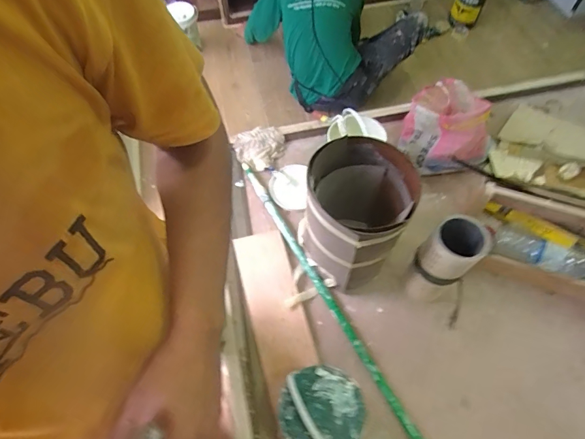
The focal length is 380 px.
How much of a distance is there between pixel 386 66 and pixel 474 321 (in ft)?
4.204

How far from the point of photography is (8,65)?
0.183m

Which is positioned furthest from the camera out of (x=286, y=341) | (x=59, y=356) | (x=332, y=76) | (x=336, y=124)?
(x=332, y=76)

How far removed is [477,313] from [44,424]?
102.7 centimetres

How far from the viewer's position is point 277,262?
3.745 feet

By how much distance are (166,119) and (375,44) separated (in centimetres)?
176.4

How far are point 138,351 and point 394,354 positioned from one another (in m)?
0.837

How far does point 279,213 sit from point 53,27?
1.032m

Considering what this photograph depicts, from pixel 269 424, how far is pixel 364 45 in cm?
171.0

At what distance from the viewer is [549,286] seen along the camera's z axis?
111.4cm

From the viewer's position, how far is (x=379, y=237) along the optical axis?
31.33 inches

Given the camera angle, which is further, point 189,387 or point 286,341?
point 286,341

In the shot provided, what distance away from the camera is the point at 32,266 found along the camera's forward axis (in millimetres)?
230

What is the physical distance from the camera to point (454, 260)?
838mm

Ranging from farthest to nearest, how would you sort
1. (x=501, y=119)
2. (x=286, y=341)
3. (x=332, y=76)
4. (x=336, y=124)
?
(x=332, y=76) > (x=501, y=119) > (x=336, y=124) > (x=286, y=341)

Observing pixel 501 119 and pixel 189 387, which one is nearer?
pixel 189 387

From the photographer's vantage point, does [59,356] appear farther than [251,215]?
No

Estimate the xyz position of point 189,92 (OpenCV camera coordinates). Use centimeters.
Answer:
(-8.0, -9.9, 29.5)

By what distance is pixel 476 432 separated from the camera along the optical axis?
0.943 metres

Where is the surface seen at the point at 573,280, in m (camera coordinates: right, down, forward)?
(0.764, 0.166, 1.031)

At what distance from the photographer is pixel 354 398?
0.762 meters

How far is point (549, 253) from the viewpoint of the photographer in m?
1.009

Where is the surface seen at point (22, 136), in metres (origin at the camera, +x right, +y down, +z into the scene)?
(-0.140, -0.043, 0.196)
